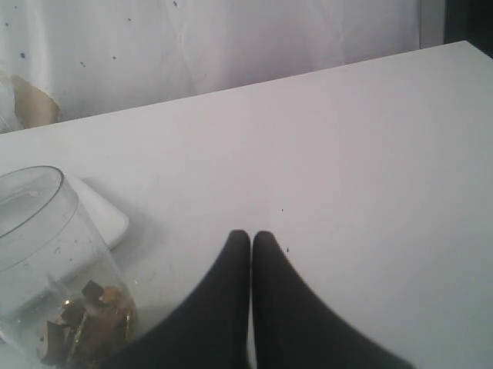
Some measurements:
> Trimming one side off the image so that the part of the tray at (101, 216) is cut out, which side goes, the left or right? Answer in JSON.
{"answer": "left"}
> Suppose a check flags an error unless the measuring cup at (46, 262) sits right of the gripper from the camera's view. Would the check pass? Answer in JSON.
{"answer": "no"}
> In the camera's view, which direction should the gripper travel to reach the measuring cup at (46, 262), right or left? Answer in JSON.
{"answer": "left"}
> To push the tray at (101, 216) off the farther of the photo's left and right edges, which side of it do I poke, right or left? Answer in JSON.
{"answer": "left"}
